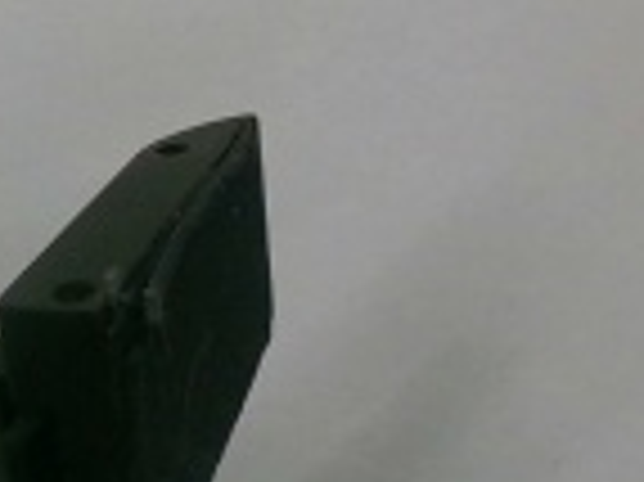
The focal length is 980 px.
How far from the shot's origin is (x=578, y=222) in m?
0.18

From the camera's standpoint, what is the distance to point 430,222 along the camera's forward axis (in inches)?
7.04

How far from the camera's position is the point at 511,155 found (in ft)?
0.62

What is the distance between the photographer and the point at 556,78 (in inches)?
7.94

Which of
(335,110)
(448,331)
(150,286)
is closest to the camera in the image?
(150,286)

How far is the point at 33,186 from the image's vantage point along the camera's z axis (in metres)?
0.17

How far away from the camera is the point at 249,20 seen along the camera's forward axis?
20.0 centimetres

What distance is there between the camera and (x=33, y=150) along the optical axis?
178mm

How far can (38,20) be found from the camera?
7.64 inches

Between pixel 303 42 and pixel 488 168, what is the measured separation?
0.05 metres

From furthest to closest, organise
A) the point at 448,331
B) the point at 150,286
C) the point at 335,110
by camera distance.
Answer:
the point at 335,110 → the point at 448,331 → the point at 150,286

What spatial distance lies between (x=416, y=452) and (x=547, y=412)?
2.3 centimetres

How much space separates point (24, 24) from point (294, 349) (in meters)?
0.08

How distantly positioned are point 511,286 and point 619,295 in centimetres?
2.1

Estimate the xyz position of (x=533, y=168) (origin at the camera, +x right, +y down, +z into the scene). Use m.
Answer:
(0.042, -0.014, 0.188)

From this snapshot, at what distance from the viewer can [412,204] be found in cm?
18.0

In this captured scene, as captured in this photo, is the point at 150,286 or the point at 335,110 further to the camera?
the point at 335,110

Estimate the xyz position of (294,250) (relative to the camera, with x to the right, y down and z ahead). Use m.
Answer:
(-0.004, 0.001, 0.173)

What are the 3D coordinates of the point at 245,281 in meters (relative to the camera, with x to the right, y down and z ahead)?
(-0.007, 0.004, 0.096)

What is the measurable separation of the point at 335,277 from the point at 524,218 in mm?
38

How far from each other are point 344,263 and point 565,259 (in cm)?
4.1

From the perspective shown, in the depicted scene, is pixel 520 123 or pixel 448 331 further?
pixel 520 123
